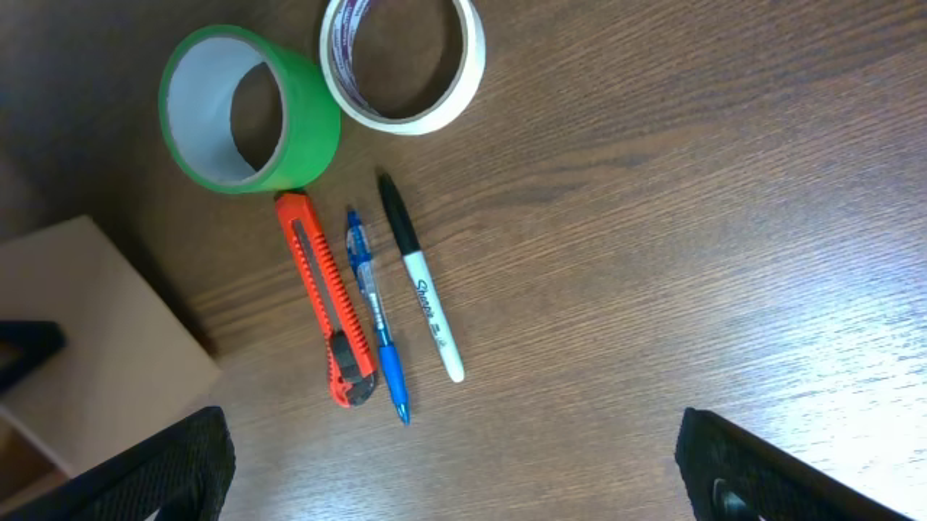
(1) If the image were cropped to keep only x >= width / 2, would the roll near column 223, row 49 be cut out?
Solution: yes
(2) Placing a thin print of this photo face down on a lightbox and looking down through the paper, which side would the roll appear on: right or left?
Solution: right
